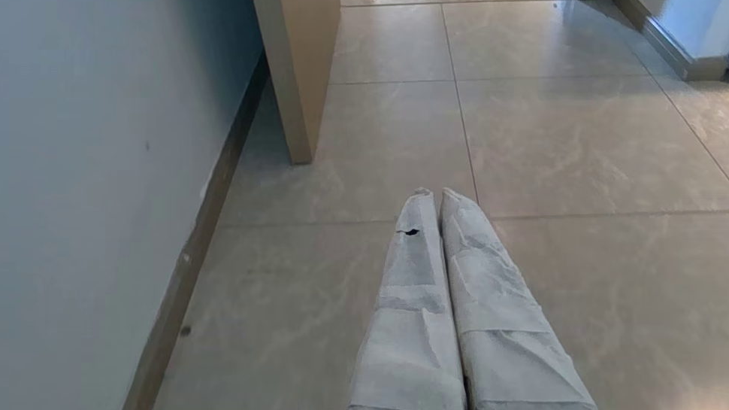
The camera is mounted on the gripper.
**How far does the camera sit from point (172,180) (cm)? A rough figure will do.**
96 cm.

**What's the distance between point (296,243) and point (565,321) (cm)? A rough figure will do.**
57 cm.

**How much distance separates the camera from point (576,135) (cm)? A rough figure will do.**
128 cm.

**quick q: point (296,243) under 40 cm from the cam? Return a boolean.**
False

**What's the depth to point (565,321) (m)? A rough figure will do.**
0.87 m.

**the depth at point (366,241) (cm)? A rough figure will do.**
106 cm.

